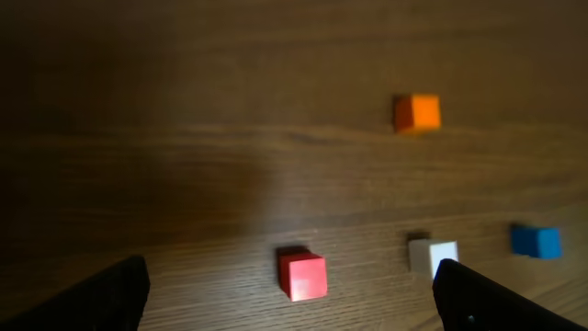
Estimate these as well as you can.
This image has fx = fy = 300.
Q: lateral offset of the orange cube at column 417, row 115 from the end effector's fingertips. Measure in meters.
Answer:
The TCP must translate sideways to align with the orange cube at column 417, row 115, by 0.098 meters to the right.
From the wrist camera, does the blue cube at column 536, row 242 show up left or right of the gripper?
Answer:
The blue cube at column 536, row 242 lies to the gripper's right.
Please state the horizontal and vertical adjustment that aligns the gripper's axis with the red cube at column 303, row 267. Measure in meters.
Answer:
In gripper coordinates, pointing the fingers straight at the red cube at column 303, row 267 calls for a shift of 0.006 meters to the right and 0.079 meters down.
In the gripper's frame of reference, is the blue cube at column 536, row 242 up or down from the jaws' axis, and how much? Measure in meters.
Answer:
The up/down move of the end effector in its own frame that lines it up with the blue cube at column 536, row 242 is 0.107 meters down.
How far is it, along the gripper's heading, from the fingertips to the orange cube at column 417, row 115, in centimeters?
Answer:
In the pointing direction, the distance still to close between the jaws and the orange cube at column 417, row 115 is 17.9 centimeters.
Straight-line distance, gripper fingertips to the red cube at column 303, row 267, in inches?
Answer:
Measured at the fingertips, my distance to the red cube at column 303, row 267 is 4.5 inches.
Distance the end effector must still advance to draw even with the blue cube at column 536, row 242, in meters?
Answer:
The remaining forward travel before the fingers are even with the blue cube at column 536, row 242 is 0.152 meters.
